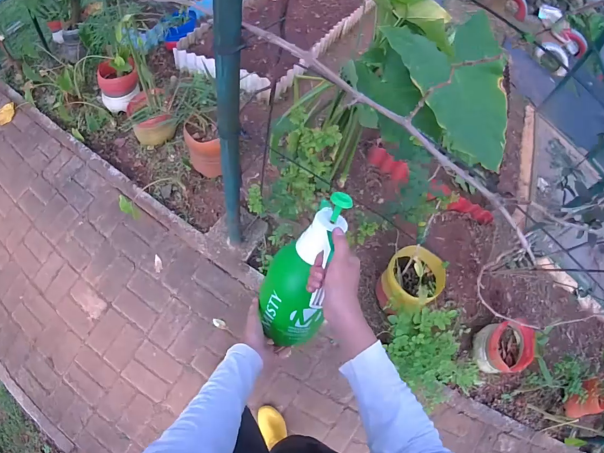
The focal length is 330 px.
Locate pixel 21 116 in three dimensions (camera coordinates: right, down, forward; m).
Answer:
(-1.835, -0.734, 1.513)

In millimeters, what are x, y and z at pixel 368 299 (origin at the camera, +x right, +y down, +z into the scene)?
(304, 336, 1478)

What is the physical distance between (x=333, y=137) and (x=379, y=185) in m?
1.060

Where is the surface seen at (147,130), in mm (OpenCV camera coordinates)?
(-779, -489, 1503)

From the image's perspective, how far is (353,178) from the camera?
5.622 feet

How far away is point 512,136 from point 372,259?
1568mm

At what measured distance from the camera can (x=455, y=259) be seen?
1.541 m

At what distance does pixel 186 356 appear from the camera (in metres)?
1.168

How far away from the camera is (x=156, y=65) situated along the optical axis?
6.209 ft

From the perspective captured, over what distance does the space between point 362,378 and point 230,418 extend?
17.8 centimetres

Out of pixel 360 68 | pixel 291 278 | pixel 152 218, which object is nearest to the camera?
pixel 291 278

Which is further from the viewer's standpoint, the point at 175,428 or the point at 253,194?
the point at 253,194

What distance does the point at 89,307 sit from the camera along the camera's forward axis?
117.2 cm

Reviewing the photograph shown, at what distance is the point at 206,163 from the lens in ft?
5.193

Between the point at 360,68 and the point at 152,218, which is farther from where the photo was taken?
the point at 152,218

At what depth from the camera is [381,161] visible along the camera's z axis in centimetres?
172.8

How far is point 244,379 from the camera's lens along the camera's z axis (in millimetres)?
437

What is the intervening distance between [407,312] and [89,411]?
4.232 feet

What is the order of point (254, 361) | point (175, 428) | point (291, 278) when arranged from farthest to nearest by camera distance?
1. point (291, 278)
2. point (254, 361)
3. point (175, 428)

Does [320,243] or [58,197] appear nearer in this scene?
[320,243]

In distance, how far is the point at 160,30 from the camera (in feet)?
5.889

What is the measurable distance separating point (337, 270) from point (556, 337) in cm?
192.3

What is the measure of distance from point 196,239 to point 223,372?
1.013 meters
